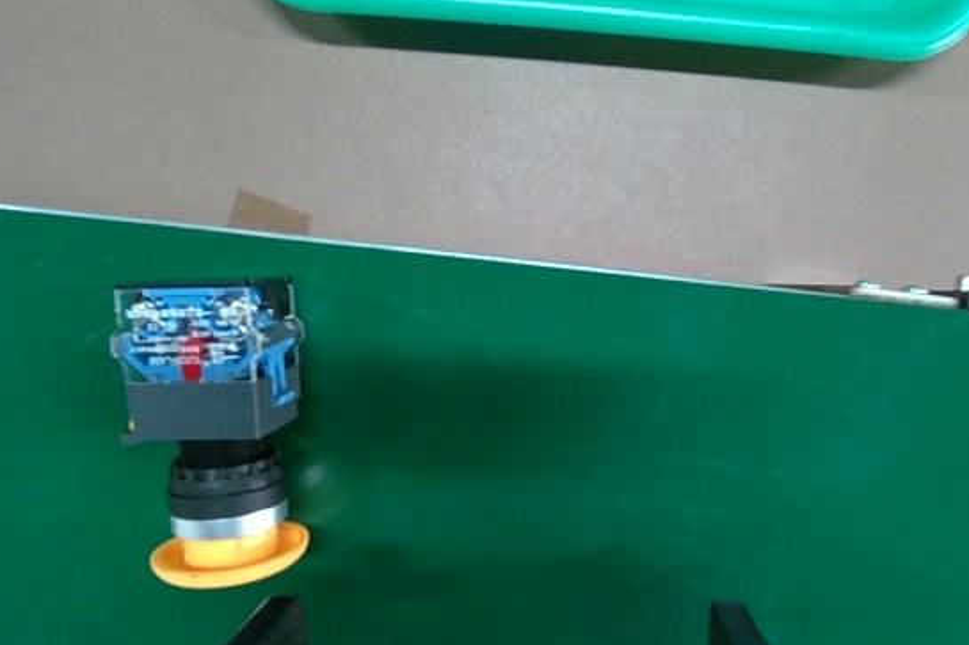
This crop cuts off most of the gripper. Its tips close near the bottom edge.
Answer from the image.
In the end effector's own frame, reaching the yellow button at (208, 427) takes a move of 3.0 in left, 1.7 in up and 0.5 in forward.
